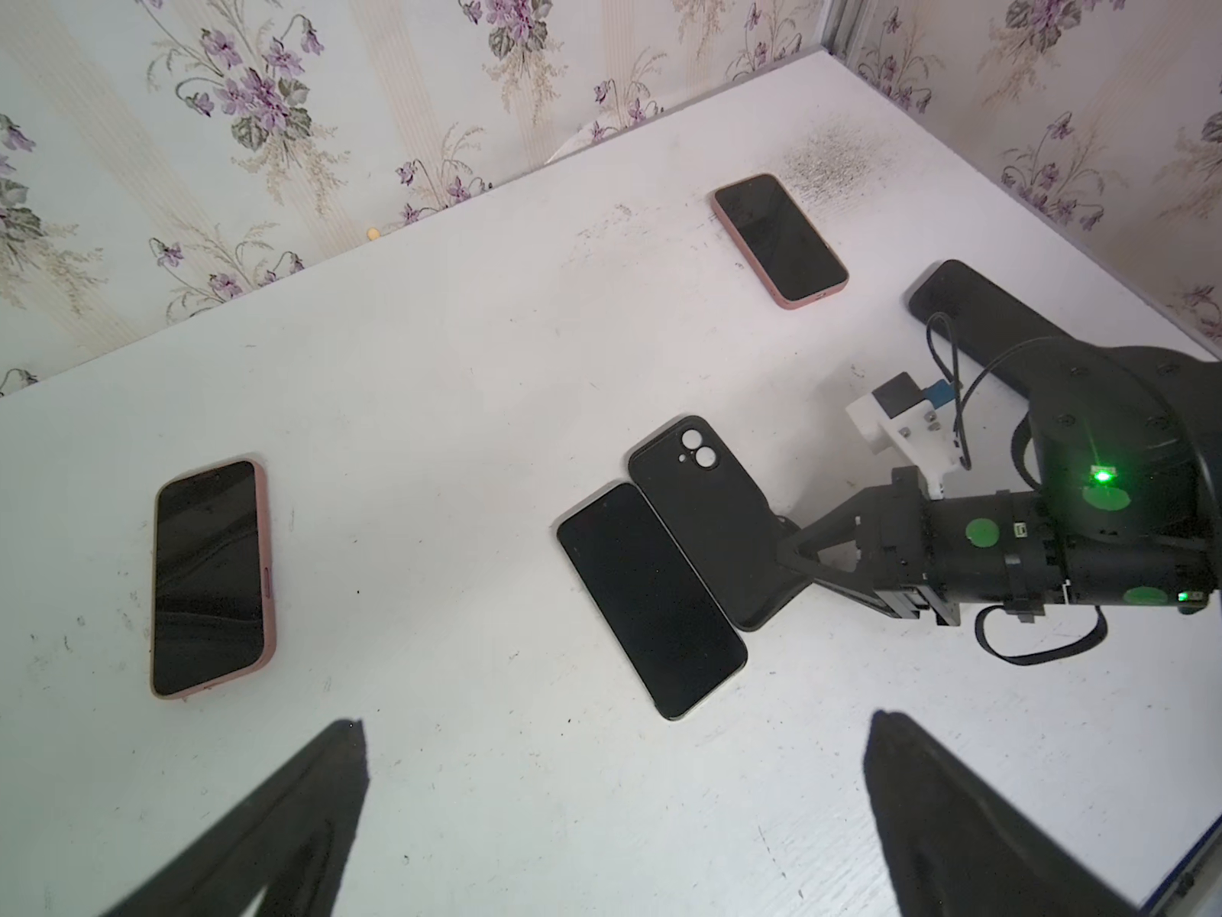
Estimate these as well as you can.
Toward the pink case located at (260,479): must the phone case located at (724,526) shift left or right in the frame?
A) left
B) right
A
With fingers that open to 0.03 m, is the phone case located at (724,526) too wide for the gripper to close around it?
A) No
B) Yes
B
